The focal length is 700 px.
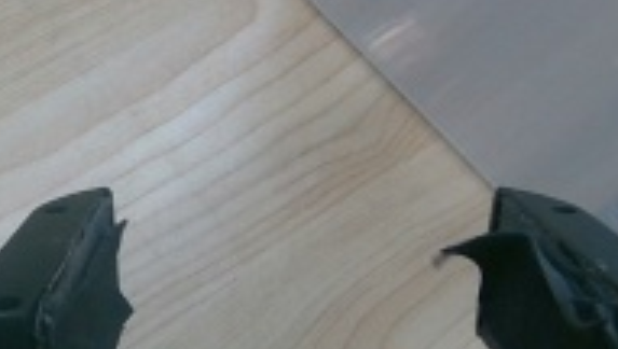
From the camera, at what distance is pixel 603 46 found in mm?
174

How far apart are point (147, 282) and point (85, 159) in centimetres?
4.5

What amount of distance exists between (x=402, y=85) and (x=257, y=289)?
0.09 metres

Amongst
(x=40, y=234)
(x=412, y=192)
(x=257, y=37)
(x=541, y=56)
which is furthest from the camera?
(x=257, y=37)

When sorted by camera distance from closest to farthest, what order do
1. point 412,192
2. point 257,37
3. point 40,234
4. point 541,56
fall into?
point 40,234 < point 541,56 < point 412,192 < point 257,37

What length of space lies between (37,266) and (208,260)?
0.12 m

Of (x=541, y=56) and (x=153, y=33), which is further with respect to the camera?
(x=153, y=33)

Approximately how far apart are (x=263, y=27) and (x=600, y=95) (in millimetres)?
114

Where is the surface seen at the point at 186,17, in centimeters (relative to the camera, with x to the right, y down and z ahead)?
(-4.3, -5.3, 24.6)

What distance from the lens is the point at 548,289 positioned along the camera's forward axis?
0.295ft

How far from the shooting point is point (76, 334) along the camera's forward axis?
0.08 meters

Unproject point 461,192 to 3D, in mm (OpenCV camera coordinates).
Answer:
(48, 6, 228)

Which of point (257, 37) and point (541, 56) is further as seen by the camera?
point (257, 37)

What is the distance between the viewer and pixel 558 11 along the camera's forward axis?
17.9cm

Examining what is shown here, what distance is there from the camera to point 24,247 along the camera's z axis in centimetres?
8.8

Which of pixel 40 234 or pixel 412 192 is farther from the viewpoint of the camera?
pixel 412 192

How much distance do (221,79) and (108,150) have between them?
0.149 ft

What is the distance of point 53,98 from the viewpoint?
22.2 centimetres

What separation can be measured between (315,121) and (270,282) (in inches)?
2.31

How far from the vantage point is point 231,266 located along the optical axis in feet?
0.67

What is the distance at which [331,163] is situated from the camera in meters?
0.23

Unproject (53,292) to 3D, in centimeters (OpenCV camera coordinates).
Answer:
(-3.0, 1.4, 7.8)

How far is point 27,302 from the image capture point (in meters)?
0.07
